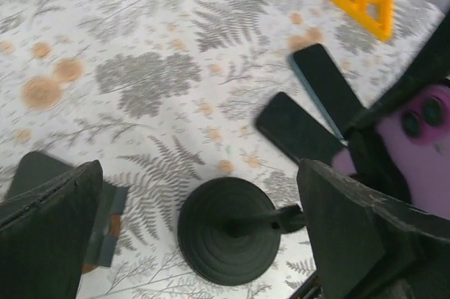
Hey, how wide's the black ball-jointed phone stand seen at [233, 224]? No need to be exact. around 115 millimeters
